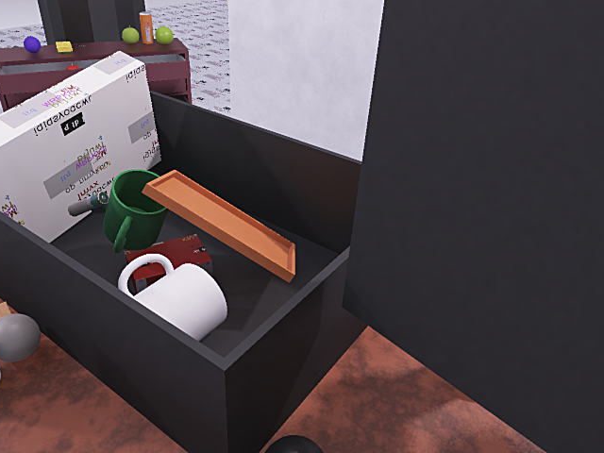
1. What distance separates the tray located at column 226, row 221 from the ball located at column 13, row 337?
29.8 cm
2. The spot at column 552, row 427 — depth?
38.3 cm
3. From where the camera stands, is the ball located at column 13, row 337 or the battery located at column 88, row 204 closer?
the ball
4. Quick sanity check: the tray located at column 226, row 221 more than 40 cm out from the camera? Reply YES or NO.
YES
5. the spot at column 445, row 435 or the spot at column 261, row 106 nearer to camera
the spot at column 445, row 435
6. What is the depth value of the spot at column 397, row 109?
38.1 cm
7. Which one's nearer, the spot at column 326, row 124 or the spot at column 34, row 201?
the spot at column 34, row 201
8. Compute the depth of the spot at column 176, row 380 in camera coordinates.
44.8 cm
